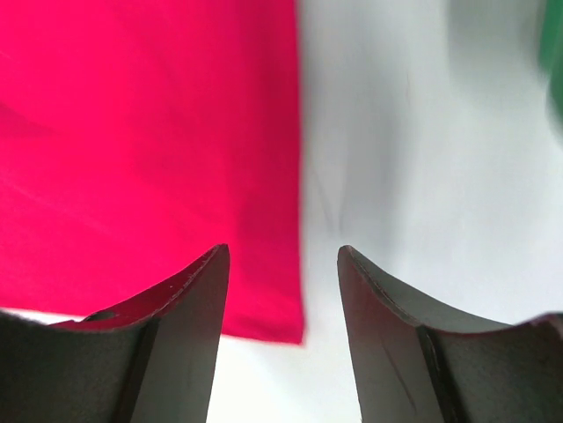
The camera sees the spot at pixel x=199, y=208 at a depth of 6.6 inches.
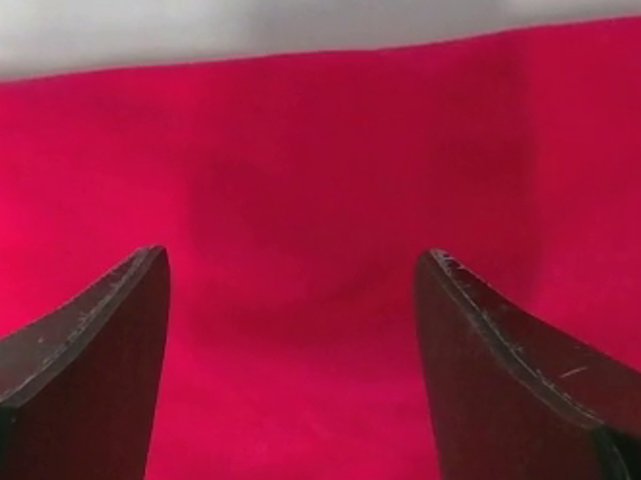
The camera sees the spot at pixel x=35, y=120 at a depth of 7.2 inches.
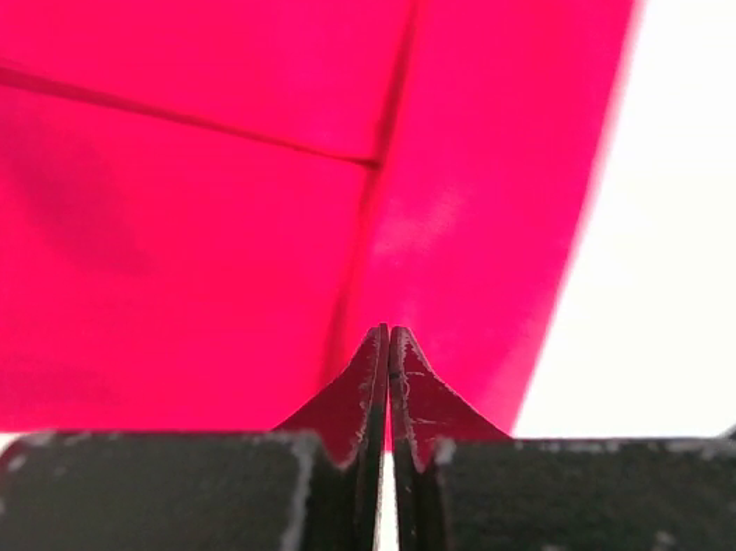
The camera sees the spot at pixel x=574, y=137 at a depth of 8.0 inches.
